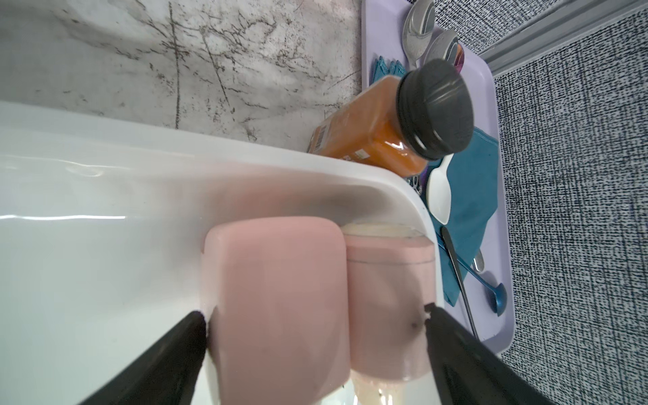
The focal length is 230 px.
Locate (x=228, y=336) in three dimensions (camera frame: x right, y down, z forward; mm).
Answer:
(-27, 41, 72)

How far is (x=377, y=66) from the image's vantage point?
231mm

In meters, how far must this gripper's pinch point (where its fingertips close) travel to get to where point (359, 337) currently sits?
0.020

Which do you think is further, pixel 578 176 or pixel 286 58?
pixel 578 176

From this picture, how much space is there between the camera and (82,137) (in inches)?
2.51

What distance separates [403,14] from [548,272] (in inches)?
16.00

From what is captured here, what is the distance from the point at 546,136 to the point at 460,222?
22.5 cm

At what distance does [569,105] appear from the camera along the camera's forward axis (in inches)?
12.78

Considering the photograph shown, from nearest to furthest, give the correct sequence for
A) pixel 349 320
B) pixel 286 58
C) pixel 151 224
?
pixel 349 320 → pixel 151 224 → pixel 286 58

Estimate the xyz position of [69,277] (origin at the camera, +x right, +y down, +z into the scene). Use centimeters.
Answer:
(-12.1, 3.7, 11.1)

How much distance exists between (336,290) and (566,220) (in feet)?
1.400

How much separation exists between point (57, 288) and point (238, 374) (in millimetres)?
107

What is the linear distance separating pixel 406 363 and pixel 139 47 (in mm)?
215

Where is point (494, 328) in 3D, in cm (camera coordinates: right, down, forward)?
(24.4, 16.8, 30.8)

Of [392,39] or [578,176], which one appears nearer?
[392,39]

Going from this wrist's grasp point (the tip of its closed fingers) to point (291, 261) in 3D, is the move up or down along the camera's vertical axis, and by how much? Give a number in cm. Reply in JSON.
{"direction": "up", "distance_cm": 2.9}

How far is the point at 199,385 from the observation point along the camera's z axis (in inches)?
5.14

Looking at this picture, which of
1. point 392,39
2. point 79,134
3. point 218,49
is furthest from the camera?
point 392,39

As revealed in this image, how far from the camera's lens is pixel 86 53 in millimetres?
125

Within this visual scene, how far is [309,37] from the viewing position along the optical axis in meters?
0.204

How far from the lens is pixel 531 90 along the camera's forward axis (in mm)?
362

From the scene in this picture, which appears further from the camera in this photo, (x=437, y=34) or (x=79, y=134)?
(x=437, y=34)

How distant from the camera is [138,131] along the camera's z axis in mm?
69

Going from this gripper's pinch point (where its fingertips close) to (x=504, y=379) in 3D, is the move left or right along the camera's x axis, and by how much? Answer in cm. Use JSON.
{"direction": "right", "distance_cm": 5.0}

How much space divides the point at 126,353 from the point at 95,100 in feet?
0.421

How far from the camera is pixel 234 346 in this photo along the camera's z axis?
72 mm

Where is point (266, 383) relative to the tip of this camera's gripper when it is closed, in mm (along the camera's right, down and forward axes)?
(-17, 7, -20)
